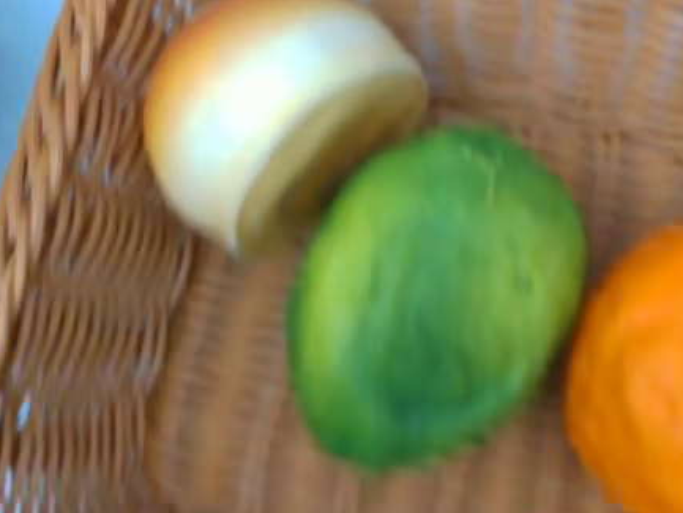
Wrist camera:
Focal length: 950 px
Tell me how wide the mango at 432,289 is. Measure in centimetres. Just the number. 6.1
